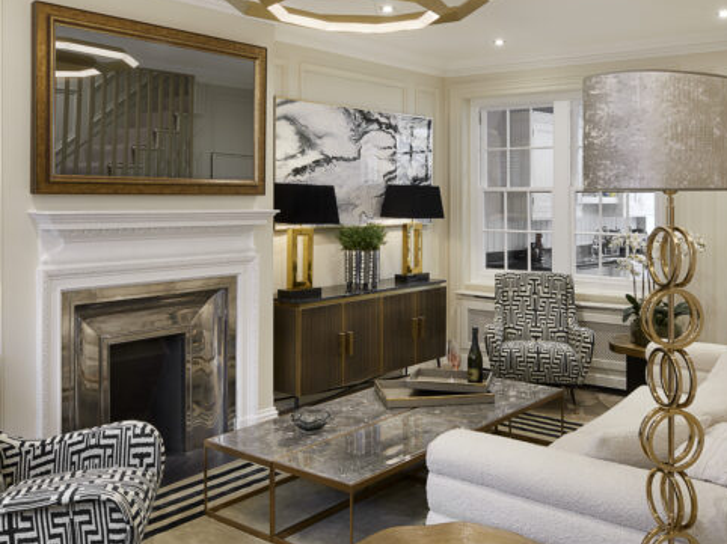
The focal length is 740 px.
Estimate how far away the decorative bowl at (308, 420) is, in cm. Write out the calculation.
Edges: (292, 418), (330, 416)
Real size ≈ 17.4 cm
Apparent size = √((330 − 292)² + (418 − 416)²) = 38 px
Depth = focal length × real size ÷ apparent size = 740 × 17.4 ÷ 38 = 338.8 cm
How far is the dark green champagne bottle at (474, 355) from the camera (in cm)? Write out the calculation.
Edges: (475, 327), (474, 383)
Real size ≈ 30.0 cm
Apparent size = √((475 − 474)² + (383 − 327)²) = 56 px
Depth = focal length × real size ÷ apparent size = 740 × 30.0 ÷ 56 = 396.4 cm
